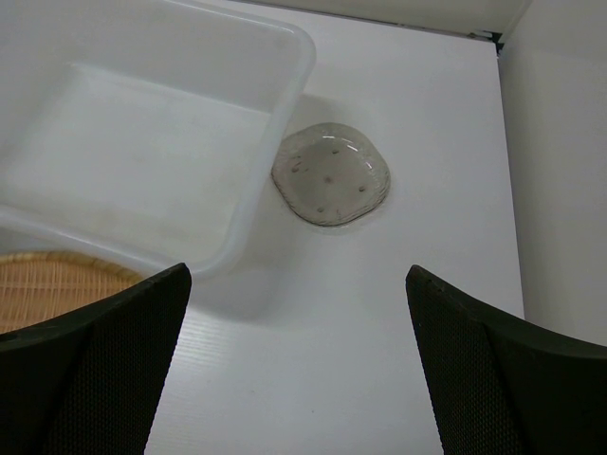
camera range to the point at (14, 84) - 50.3 cm
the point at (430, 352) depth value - 11.8 cm
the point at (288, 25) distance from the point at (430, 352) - 41.7 cm
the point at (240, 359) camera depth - 39.3 cm
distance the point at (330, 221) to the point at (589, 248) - 28.3 cm
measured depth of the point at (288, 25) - 42.7 cm
